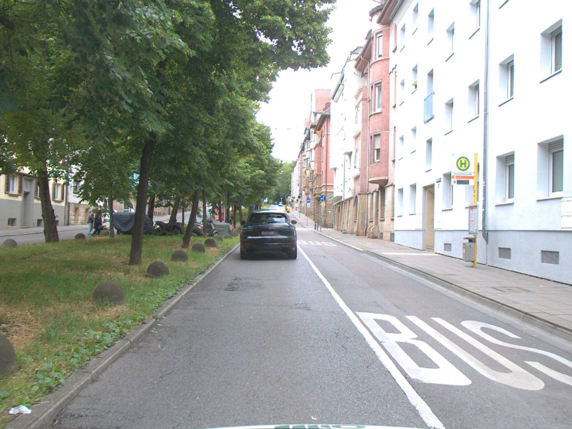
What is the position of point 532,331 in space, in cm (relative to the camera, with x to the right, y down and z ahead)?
(372, 169, 868)

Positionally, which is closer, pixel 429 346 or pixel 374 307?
pixel 429 346

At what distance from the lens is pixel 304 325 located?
816cm

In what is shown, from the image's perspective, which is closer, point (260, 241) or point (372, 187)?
point (260, 241)

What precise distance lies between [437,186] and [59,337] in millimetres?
20293

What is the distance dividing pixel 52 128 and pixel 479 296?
1534 cm

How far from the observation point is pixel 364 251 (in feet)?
85.7

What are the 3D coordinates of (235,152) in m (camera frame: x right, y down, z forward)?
(-2.26, -2.61, 25.62)

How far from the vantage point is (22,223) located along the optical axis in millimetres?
42264

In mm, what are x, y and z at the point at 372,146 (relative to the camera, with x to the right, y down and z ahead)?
(5715, -4300, 38160)

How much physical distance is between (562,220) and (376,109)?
25113mm

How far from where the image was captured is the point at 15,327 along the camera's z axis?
21.6 feet

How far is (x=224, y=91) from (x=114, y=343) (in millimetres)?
11540

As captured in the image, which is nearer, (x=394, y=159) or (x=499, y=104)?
(x=499, y=104)

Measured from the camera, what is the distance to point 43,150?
17063mm

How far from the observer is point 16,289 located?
8.62 m

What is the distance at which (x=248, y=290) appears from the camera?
38.3 feet

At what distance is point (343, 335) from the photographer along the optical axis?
24.4 ft

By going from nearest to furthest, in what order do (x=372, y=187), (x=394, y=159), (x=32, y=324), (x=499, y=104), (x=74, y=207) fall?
(x=32, y=324) → (x=499, y=104) → (x=394, y=159) → (x=372, y=187) → (x=74, y=207)

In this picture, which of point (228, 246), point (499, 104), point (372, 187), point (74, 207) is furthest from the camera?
point (74, 207)

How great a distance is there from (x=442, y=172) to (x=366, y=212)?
824 inches

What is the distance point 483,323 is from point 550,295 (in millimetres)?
3077

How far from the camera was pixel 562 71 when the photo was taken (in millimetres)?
13837
